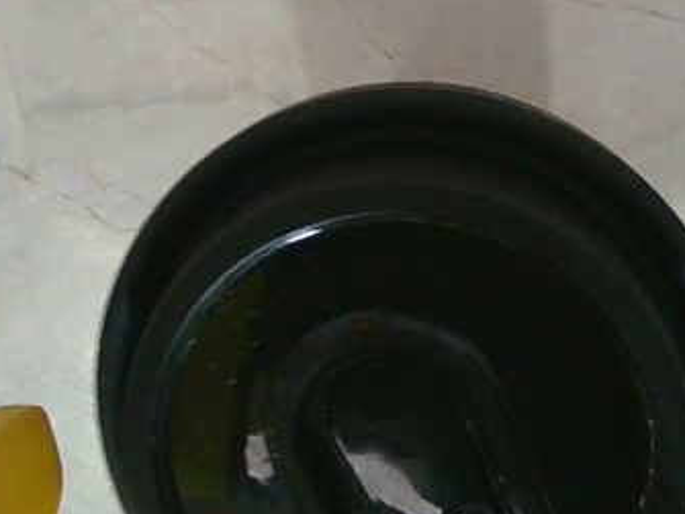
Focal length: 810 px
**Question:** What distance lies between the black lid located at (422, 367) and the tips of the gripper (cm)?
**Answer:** ~0.9 cm

